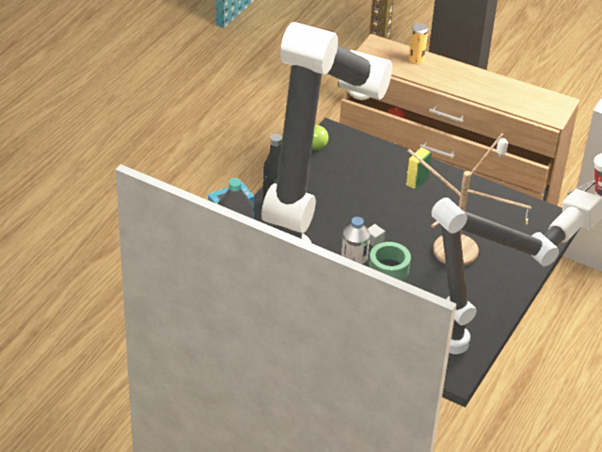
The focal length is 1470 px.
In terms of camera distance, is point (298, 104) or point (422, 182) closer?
point (298, 104)

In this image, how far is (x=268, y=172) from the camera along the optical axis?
149.81 inches

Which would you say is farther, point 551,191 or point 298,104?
point 551,191

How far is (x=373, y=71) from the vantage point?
3604mm

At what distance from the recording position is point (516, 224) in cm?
389.3

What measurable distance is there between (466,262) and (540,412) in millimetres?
984

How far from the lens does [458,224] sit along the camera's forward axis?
3210 millimetres

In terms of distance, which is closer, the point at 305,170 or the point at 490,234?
the point at 490,234

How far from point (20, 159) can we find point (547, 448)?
7.158 feet

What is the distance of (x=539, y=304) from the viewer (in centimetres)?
490.2

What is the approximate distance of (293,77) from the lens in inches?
135.81

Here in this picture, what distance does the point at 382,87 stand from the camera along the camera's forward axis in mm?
3635

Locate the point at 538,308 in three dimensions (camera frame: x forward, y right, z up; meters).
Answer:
(4.888, 0.789, -0.274)

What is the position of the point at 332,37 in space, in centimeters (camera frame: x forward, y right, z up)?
(339.6, 7.3, 43.5)

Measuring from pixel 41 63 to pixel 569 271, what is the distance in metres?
2.223

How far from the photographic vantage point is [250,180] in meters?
5.310

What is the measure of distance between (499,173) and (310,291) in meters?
1.830
